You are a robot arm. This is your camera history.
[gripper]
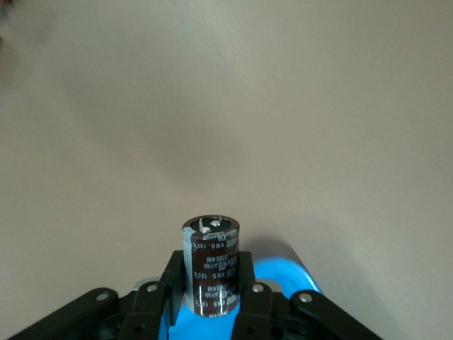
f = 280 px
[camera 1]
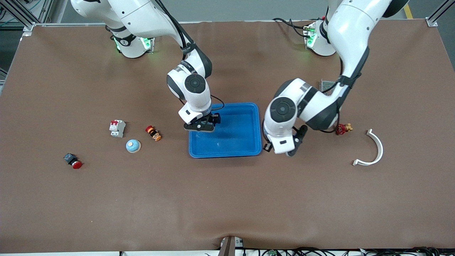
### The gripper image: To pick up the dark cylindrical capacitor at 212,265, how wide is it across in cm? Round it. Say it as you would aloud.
Three centimetres.

